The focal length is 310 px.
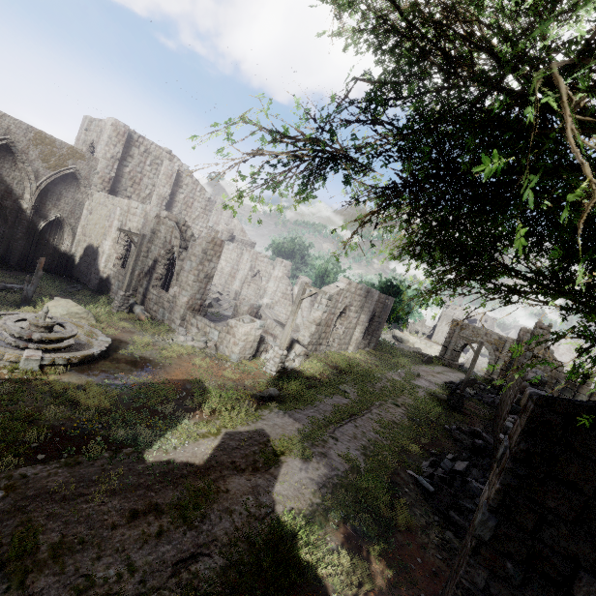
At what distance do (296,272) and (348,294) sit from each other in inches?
797

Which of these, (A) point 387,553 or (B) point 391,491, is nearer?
(A) point 387,553

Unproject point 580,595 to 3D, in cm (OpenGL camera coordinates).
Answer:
(364, -384, -393)

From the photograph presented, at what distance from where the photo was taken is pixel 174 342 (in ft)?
49.7

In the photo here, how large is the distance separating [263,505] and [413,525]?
4087mm

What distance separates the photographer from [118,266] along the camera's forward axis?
901 inches

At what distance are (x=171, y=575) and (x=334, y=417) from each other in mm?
8370

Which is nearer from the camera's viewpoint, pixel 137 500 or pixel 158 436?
pixel 137 500

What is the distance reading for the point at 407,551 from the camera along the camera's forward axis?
6.95 m

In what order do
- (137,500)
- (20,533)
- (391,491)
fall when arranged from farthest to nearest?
(391,491) → (137,500) → (20,533)

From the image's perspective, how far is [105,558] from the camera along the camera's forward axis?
4.77m

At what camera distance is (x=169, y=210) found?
3137 centimetres

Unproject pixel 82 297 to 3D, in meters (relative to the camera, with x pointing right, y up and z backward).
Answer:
(-12.69, 0.02, -18.40)

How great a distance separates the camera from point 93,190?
2547cm

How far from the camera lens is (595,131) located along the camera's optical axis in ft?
6.25

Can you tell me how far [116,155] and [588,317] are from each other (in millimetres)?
31596

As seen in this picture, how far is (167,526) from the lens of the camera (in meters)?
5.61

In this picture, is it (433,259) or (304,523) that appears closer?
(433,259)

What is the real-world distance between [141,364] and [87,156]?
21422 mm

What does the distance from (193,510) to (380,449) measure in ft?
23.8

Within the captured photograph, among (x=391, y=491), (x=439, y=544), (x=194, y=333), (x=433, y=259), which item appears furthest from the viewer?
(x=194, y=333)

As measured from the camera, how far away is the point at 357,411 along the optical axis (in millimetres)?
13534

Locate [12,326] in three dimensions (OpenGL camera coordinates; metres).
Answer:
(-8.95, -0.90, -9.78)
